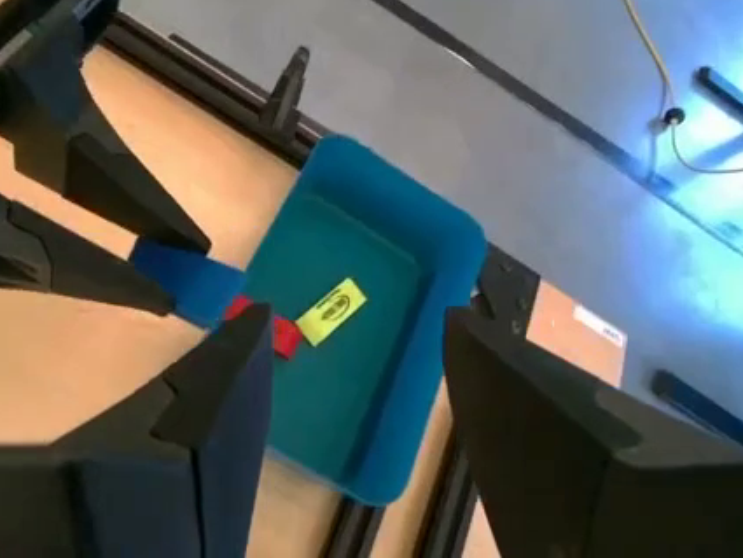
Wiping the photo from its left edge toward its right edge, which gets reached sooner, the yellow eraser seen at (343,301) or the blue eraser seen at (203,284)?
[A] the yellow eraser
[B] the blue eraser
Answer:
[B]
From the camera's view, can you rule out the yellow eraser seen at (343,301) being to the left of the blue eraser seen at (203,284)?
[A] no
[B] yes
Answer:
[B]
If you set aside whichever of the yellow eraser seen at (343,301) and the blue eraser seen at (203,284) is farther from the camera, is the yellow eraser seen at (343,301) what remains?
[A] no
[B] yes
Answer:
[A]
